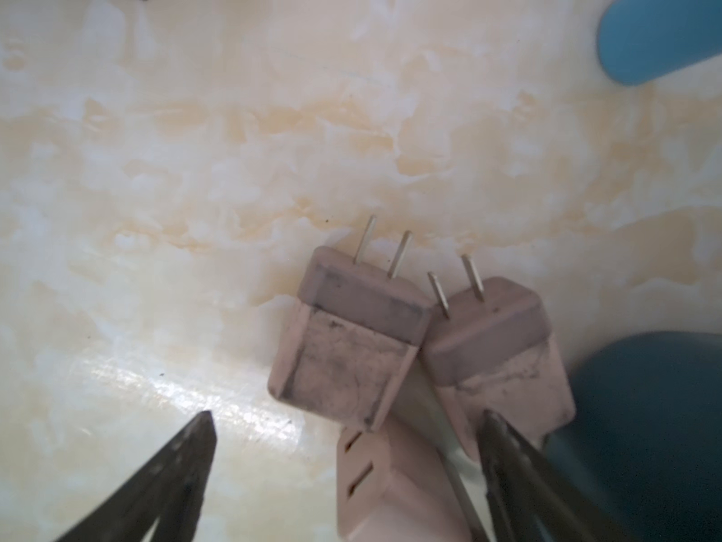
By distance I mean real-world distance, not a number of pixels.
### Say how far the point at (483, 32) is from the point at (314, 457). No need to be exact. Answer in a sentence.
They're about 160 mm apart.

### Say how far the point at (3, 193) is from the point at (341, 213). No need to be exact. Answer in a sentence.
They're about 117 mm apart.

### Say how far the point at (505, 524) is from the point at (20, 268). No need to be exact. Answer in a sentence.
They're about 174 mm apart.

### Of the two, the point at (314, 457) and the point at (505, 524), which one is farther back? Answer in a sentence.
I'd go with the point at (314, 457).

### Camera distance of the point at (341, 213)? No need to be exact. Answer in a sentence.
It's 110 mm away.

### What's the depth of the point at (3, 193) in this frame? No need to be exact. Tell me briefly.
Close to 98 mm.

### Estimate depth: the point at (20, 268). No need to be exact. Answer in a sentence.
It's 103 mm away.

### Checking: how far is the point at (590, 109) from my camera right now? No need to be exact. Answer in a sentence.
The depth is 112 mm.

